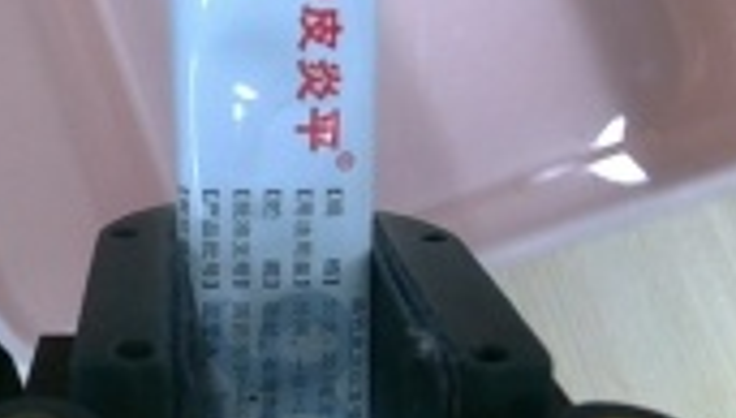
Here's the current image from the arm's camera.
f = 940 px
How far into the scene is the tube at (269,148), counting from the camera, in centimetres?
9.6 centimetres
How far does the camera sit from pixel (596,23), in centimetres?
26.5 centimetres
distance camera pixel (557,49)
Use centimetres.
26.6 centimetres
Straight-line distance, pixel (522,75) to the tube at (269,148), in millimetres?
180 millimetres
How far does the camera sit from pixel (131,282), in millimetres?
88 millimetres
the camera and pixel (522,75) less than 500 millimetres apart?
yes
